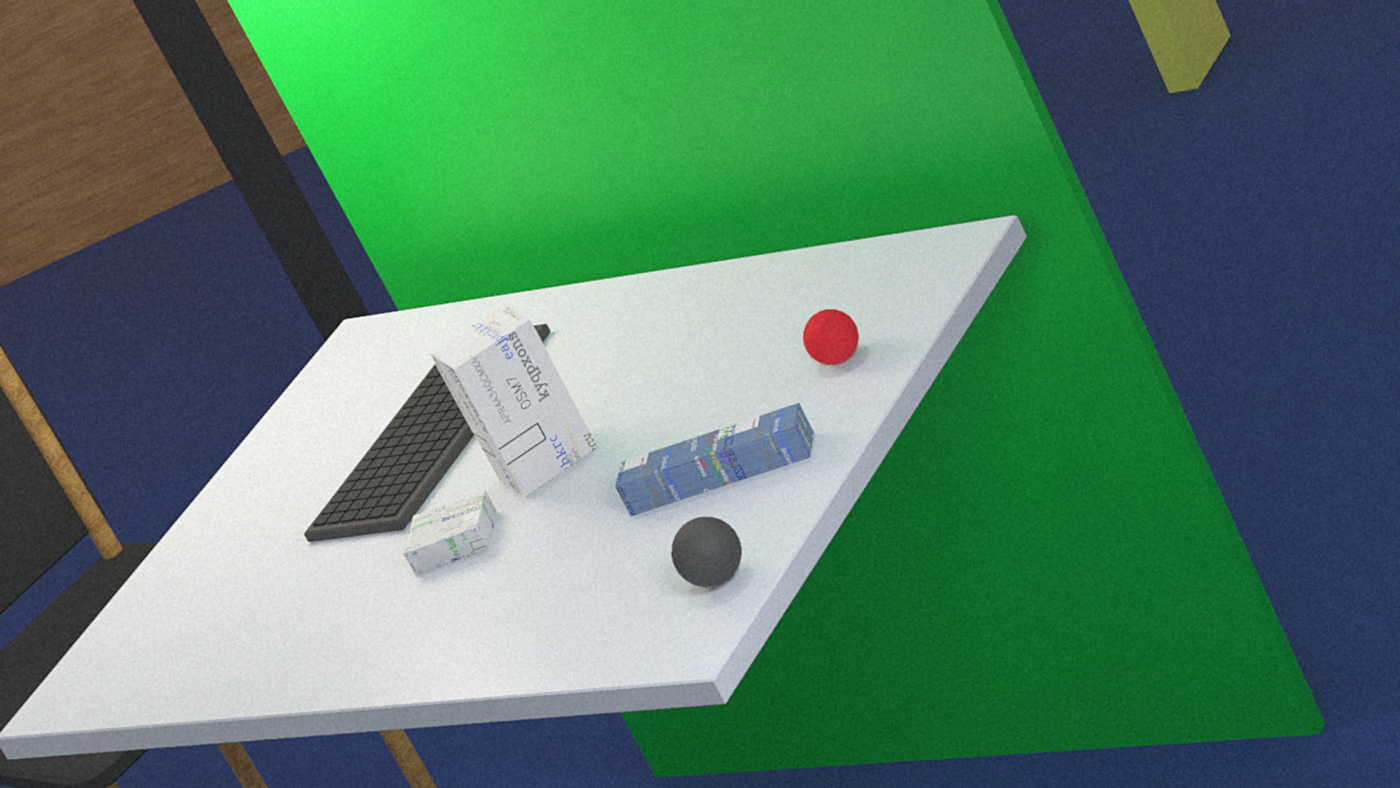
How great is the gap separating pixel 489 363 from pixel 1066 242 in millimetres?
661

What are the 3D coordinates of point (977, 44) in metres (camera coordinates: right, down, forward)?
(0.289, -0.363, 4.183)

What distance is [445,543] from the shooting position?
13.280ft

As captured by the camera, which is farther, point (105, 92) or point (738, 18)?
point (105, 92)

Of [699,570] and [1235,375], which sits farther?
[1235,375]

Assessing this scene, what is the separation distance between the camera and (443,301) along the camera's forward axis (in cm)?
475.5

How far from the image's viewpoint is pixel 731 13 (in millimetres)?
4300

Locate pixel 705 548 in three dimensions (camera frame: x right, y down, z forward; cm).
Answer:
(0.5, 14.4, 374.3)

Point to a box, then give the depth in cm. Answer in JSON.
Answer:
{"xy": [715, 459], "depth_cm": 392.9}

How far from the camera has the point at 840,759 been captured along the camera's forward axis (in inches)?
194.56

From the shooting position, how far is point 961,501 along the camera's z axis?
458.9cm

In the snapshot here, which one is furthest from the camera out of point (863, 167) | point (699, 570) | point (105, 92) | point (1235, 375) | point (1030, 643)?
point (105, 92)

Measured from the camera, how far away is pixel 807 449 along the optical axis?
3.915 metres

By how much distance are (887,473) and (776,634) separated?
33.7cm

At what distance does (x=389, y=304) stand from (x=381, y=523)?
2.597 meters

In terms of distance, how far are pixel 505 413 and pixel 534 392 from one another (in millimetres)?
37

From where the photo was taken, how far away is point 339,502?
4.253 meters

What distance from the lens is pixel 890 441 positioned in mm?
3925
